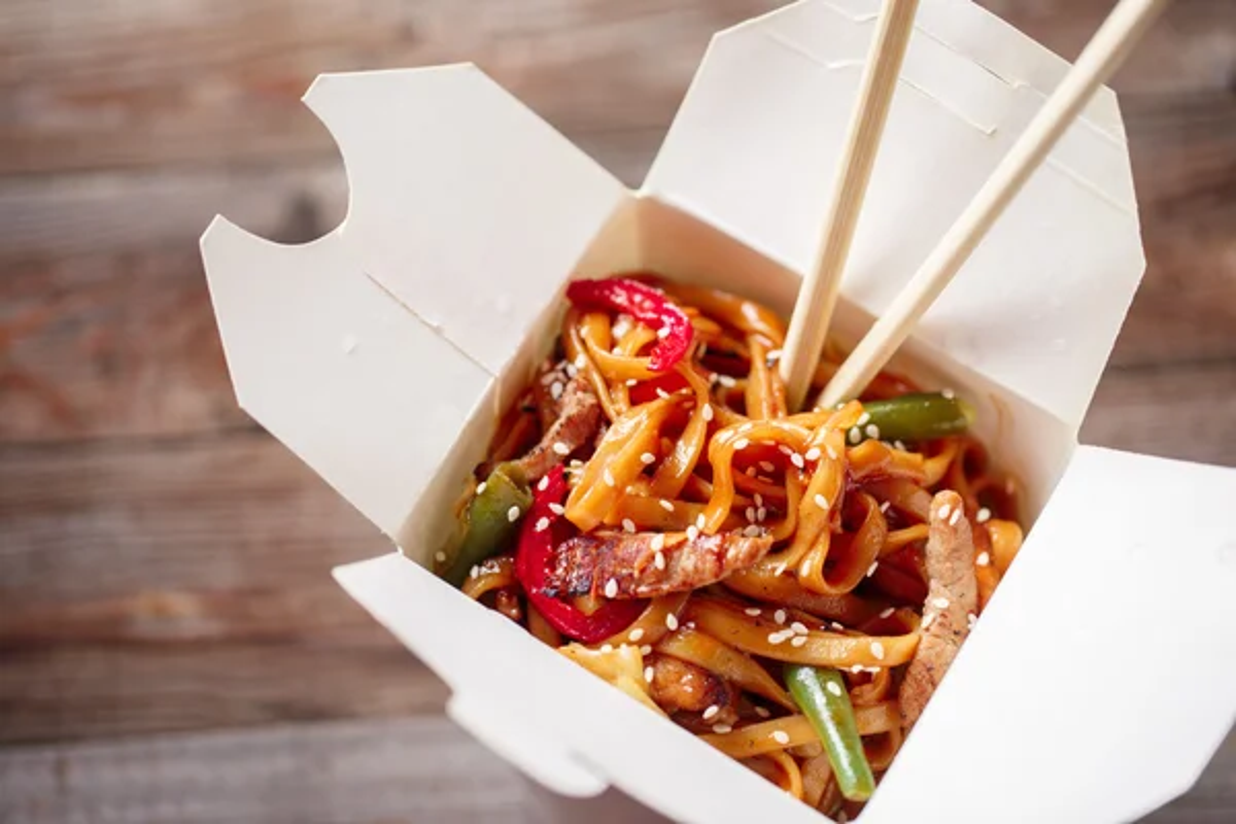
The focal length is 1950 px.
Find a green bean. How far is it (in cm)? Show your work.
Pixel: (833, 726)
Opposite edges: (800, 664), (866, 800)
Apparent size = sqrt((866 - 800)^2 + (800 - 664)^2) = 151 px
Real size ≈ 2.5 cm
Depth = focal length * real size / apparent size = 1950 * 2.5 / 151 = 32.3 cm
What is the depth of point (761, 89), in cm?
34.3
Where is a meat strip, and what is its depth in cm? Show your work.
Pixel: (942, 604)
Opposite edges: (911, 726), (960, 497)
Apparent size = sqrt((960 - 911)^2 + (726 - 497)^2) = 234 px
Real size ≈ 3.9 cm
Depth = focal length * real size / apparent size = 1950 * 3.9 / 234 = 32.5 cm
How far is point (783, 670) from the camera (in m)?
0.33
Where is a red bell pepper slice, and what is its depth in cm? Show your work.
Pixel: (540, 563)
Opposite edges: (536, 487), (596, 641)
Apparent size = sqrt((596 - 536)^2 + (641 - 487)^2) = 165 px
Real size ≈ 2.8 cm
Depth = focal length * real size / apparent size = 1950 * 2.8 / 165 = 33.1 cm
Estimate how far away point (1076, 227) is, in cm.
33.1
